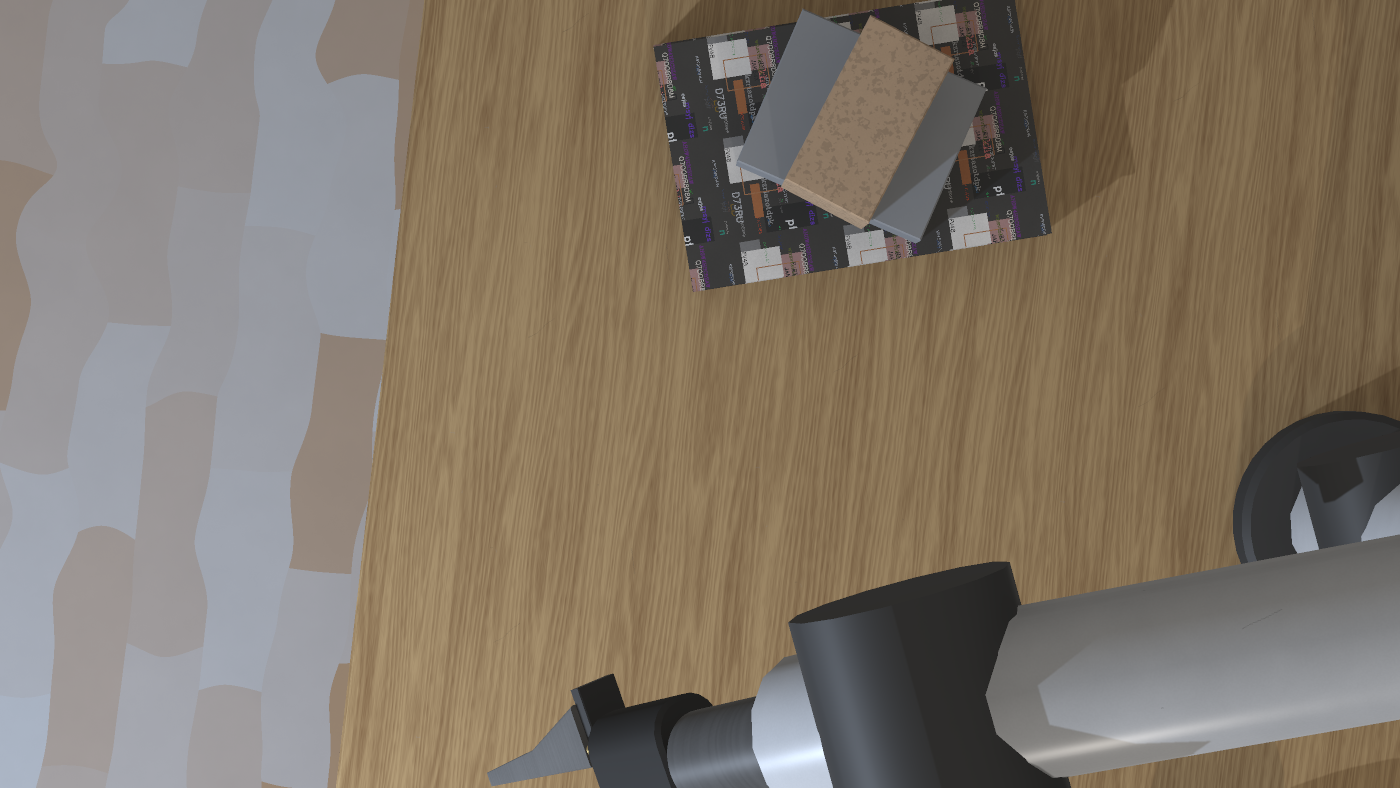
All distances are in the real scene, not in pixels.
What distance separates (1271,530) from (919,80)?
314 millimetres

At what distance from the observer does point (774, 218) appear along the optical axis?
1.60 metres

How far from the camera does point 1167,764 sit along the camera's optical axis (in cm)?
163.2

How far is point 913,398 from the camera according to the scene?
1.63 metres

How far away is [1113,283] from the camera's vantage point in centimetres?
162.9

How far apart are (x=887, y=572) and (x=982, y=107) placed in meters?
0.25

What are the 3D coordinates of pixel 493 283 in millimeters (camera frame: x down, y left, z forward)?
(-59, 111, 1629)

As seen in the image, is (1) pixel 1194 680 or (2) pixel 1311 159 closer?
(1) pixel 1194 680

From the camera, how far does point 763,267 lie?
5.267 ft

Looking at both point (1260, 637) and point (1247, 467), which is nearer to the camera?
point (1260, 637)

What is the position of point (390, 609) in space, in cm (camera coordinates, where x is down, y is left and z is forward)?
(11.6, 16.7, 163.1)

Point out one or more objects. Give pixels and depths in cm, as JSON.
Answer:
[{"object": "box", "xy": [867, 122], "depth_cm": 149.5}]

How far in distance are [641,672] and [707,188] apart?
26.3 centimetres

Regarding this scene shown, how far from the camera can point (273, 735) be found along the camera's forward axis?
7.656ft

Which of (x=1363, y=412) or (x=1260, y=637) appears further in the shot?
(x=1363, y=412)

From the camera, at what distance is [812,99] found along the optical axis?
1566 millimetres

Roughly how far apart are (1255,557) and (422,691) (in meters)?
0.45

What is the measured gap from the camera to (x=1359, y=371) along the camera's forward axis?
1.63m
